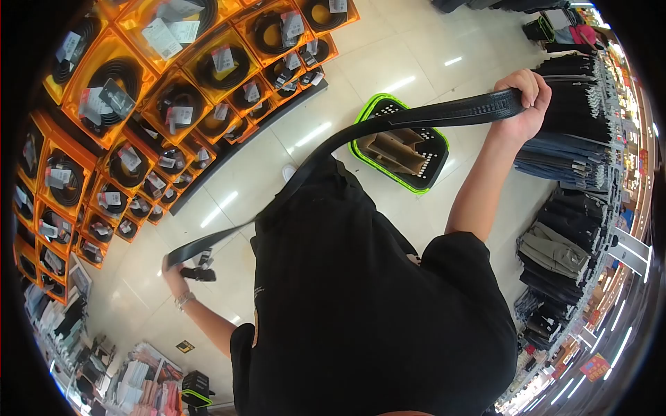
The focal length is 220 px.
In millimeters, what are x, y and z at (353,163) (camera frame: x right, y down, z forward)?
(82, -371, 1452)

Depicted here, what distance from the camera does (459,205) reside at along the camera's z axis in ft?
1.049

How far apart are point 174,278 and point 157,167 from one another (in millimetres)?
497

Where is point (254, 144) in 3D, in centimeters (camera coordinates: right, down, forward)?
(-55.7, -46.8, 125.0)

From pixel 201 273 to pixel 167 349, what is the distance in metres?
2.747

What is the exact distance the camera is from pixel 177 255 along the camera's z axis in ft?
1.294

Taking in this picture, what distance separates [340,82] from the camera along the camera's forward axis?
1224mm

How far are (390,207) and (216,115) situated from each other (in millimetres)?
1437

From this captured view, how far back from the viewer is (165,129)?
38.0 centimetres

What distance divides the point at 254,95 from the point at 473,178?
74.8 centimetres

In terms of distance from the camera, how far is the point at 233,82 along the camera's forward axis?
0.407 metres

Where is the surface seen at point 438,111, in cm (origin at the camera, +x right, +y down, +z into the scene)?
(12.3, -13.3, 22.7)

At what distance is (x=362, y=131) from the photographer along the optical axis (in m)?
0.383

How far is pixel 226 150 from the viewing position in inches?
45.85

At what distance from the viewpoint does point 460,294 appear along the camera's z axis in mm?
209

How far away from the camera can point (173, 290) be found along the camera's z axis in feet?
1.297
